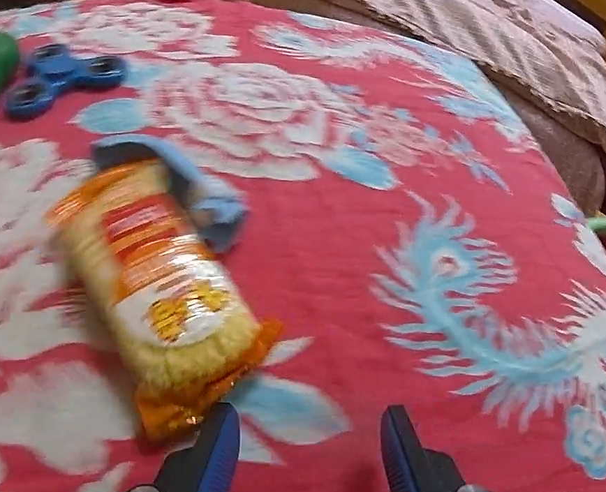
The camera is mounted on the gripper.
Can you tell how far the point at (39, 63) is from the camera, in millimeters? 200 mm
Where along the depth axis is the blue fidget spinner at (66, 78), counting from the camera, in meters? 0.197 m
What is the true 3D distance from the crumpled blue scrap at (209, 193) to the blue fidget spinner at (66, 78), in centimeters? 12.9 cm
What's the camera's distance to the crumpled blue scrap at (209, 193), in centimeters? 15.3 cm
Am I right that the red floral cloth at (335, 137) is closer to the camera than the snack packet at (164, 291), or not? no
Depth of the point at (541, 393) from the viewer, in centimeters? 15.7 cm
